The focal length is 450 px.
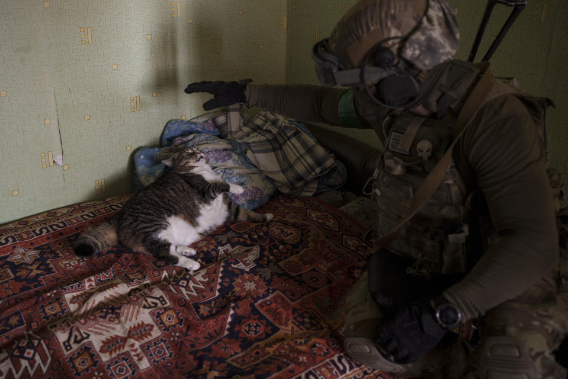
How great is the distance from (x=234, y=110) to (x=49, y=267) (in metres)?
1.34

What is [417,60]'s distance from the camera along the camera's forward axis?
1.27m

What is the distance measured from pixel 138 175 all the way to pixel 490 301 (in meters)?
1.95

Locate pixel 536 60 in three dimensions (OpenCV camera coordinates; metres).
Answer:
(1.07, -0.54, 1.89)

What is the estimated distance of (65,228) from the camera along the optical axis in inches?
88.4

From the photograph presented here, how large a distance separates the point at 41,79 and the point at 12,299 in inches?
41.7

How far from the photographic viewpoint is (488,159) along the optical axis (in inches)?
49.4

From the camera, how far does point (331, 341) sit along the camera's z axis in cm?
156

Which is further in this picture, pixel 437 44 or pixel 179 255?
pixel 179 255

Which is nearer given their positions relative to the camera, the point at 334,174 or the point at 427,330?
the point at 427,330

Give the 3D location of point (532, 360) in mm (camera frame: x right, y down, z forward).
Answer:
(670, 460, 1206)

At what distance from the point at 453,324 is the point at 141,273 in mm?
1313

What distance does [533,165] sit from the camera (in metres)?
1.20

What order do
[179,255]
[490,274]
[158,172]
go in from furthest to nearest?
[158,172] > [179,255] > [490,274]

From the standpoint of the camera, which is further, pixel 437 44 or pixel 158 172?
pixel 158 172

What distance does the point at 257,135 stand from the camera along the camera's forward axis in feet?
8.76

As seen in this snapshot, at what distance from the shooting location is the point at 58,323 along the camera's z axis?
5.44ft

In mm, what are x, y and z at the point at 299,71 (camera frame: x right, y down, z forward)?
(108, -798, 3023)

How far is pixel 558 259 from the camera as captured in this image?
3.99ft

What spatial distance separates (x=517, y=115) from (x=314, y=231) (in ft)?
3.83

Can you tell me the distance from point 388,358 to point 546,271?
1.69 ft

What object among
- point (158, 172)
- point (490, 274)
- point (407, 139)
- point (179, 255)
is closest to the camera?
point (490, 274)

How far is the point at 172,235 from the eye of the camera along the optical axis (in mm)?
2201
